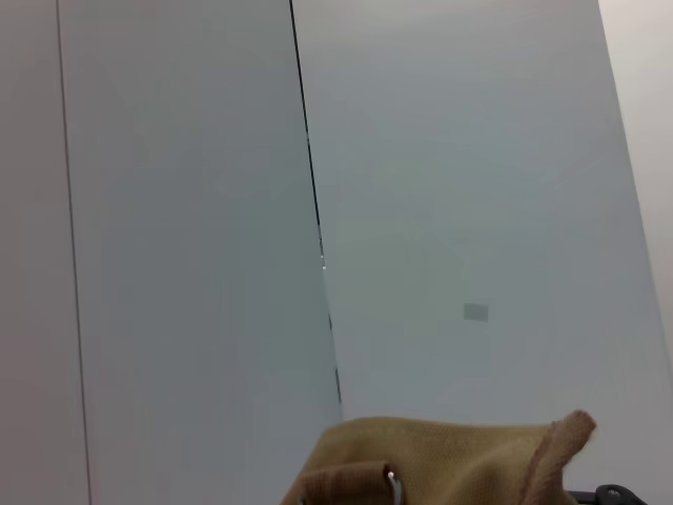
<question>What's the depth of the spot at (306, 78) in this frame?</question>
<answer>37.0 in.</answer>
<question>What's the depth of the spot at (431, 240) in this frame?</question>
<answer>35.8 in.</answer>
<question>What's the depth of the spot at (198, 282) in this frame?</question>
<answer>26.9 in.</answer>
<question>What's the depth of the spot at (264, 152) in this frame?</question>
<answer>32.5 in.</answer>
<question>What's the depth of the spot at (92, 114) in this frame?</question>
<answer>23.4 in.</answer>
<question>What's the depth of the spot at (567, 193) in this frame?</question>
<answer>34.8 in.</answer>
